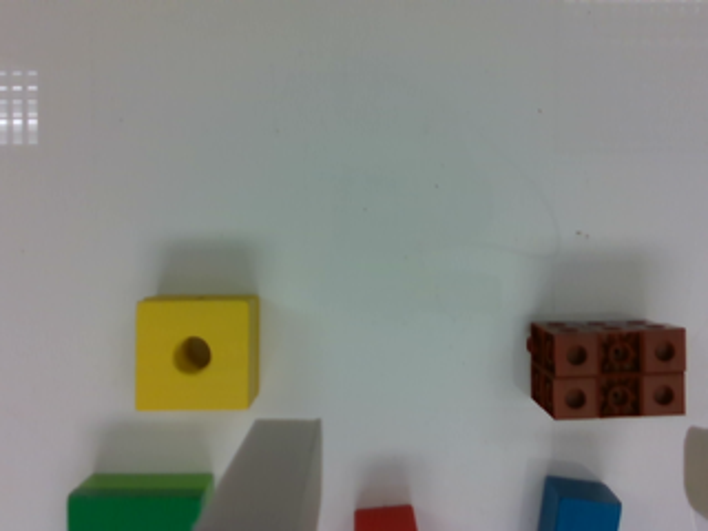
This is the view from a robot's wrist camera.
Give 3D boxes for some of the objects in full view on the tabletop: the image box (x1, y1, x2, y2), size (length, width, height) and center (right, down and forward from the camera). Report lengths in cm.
1. brown block: [527, 323, 597, 378]; [2.2, 2.1, 3.9]; [9.3, 3.7, 31.1] cm
2. brown block: [531, 365, 597, 420]; [2.3, 1.9, 3.8]; [9.3, 5.6, 31.3] cm
3. yellow block: [135, 296, 259, 412]; [5.2, 4.9, 3.1]; [-7.0, 3.8, 31.7] cm

